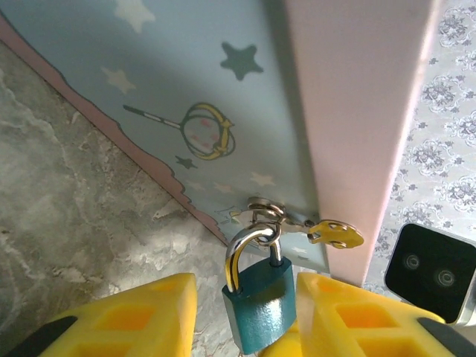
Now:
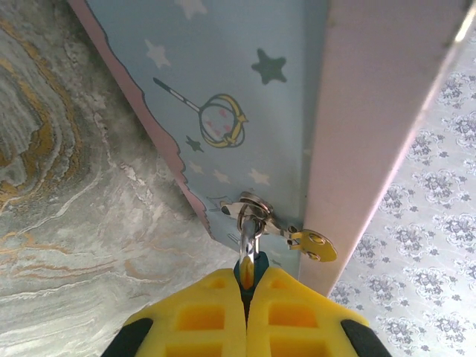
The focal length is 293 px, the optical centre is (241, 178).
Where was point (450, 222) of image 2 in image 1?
[452, 190]
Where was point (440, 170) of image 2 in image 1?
[425, 141]
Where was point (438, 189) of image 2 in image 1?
[429, 160]
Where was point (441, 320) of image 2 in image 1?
out of view
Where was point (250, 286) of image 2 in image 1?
on the gripper
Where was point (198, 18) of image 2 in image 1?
moved
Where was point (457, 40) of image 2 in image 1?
moved
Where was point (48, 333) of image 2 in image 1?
out of view
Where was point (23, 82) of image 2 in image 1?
out of view
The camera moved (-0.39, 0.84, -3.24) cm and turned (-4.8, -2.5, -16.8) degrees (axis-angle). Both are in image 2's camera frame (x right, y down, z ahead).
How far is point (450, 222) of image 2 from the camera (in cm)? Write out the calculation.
Match in image 1: (452, 190)
Lens distortion: small
Corrected for the turn = (452, 190) rotated by (4.8, 2.5, 16.8) degrees = (461, 230)
Parallax in x = 461 - 450 = 11 px
Pixels from centre = 461 - 241 = 220 px
Depth = (focal length * move right - pixels from centre * move ahead) / parallax = (293 * (-0.39) - 220 * (-3.24)) / 11 = (-114.27 - (-712.8)) / 11 = 598.53 / 11 = 54.4 cm
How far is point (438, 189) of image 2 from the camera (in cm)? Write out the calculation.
Match in image 1: (429, 160)
Lens distortion: small
Corrected for the turn = (429, 160) rotated by (4.8, 2.5, 16.8) degrees = (448, 194)
Parallax in x = 448 - 438 = 10 px
Pixels from centre = 448 - 241 = 207 px
Depth = (focal length * move right - pixels from centre * move ahead) / parallax = (293 * (-0.39) - 207 * (-3.24)) / 10 = (-114.27 - (-670.68)) / 10 = 556.41 / 10 = 55.6 cm
